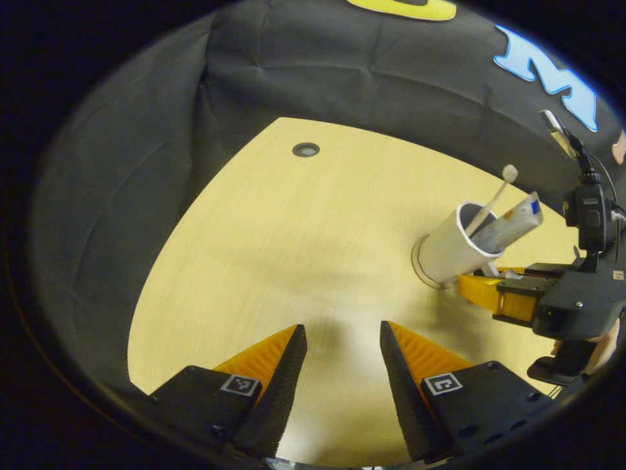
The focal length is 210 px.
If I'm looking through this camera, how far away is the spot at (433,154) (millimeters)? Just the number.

399

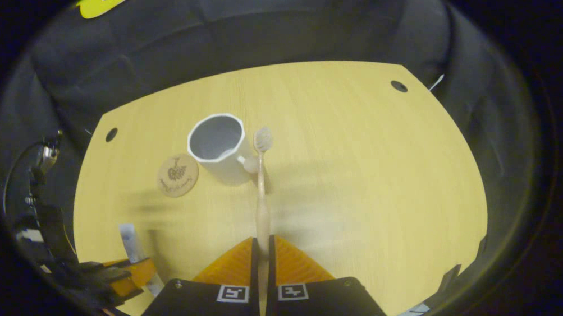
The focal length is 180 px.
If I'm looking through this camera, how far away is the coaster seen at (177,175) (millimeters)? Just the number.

300

